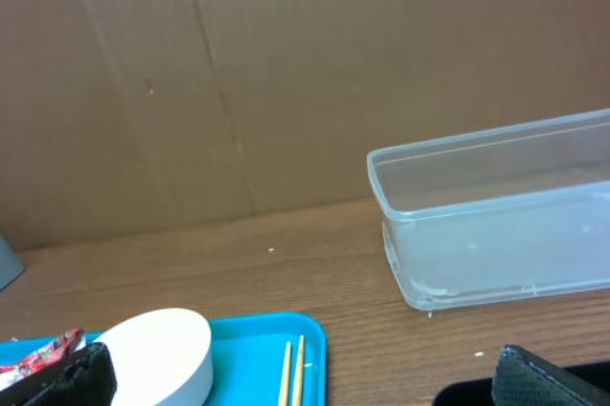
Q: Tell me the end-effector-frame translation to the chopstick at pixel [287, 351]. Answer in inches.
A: Left: 0.6 inches, down: 7.2 inches, forward: 8.0 inches.
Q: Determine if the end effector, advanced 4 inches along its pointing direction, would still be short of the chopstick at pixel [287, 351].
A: Yes.
